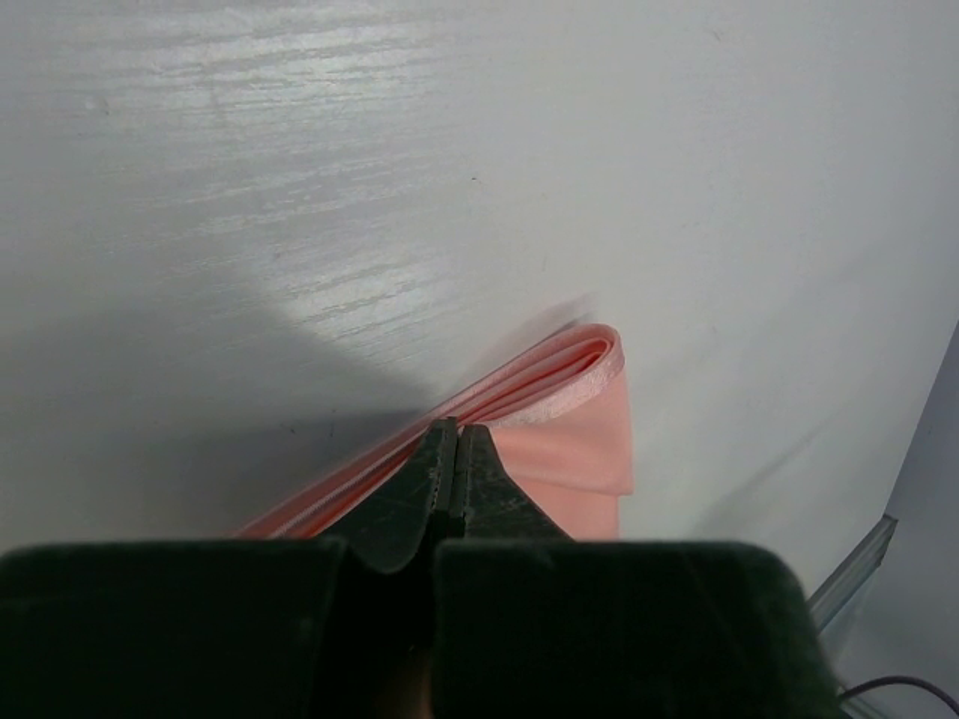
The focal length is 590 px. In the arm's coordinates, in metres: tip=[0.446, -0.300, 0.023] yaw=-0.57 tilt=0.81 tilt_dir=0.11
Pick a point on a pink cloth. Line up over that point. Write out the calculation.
Pink cloth: pixel (555, 408)
Spot straight below the gripper: (443, 420)
Error right in the picture ≈ 0.032 m
Error up in the picture ≈ -0.003 m
Picture right, in the arm's axes = (cos(yaw), sin(yaw)) = (cos(-0.57), sin(-0.57)) = (0.842, -0.540)
Picture up, in the arm's axes = (-sin(yaw), cos(yaw)) = (0.540, 0.842)
Move = error right × picture right + error up × picture up = 0.032 × (0.842, -0.540) + (-0.003) × (0.540, 0.842) = (0.025, -0.020) m
Goal = tip + move = (0.446, -0.300) + (0.025, -0.020) = (0.471, -0.320) m
Length of the move = √(0.025² + (-0.020)²) = 0.032 m
Lined up before moving (within 0.02 m)? 0.032 ≥ 0.02, so no
